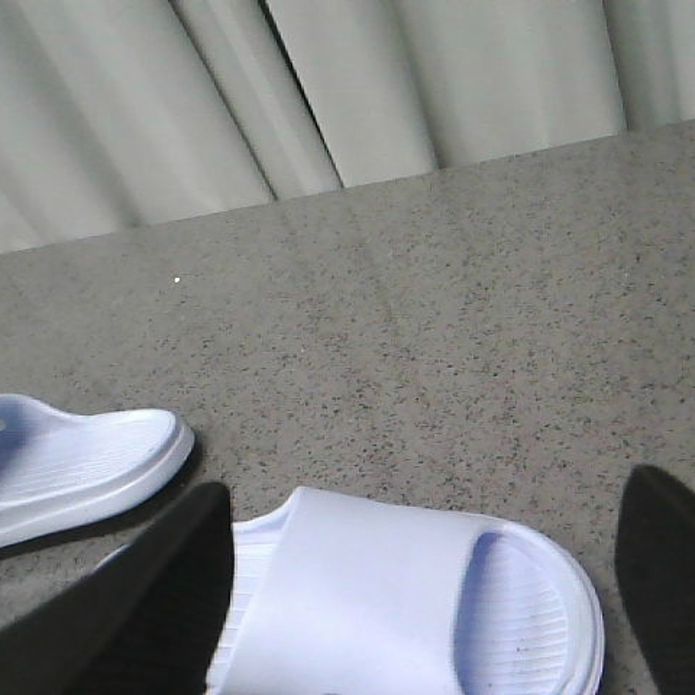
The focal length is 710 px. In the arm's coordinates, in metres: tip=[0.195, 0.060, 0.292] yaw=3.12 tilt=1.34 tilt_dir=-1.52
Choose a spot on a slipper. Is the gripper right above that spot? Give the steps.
Slipper: pixel (44, 469)
Spot straight below the gripper: below the picture
Offset right in the picture ≈ -0.275 m
Offset up in the picture ≈ 0.225 m
Picture right, in the arm's axes = (cos(yaw), sin(yaw)) = (cos(3.12), sin(3.12)) = (-1.000, 0.022)
Picture up, in the arm's axes = (-sin(yaw), cos(yaw)) = (-0.022, -1.000)
Move = offset right × picture right + offset up × picture up = -0.275 × (-1.000, 0.022) + 0.225 × (-0.022, -1.000) = (0.270, -0.231) m
Goal = tip + move = (0.195, 0.060) + (0.270, -0.231) = (0.465, -0.171) m
Length of the move = √(0.270² + (-0.231)²) = 0.355 m
Lined up (within 0.02 m)? 0.355 ≥ 0.02, so no
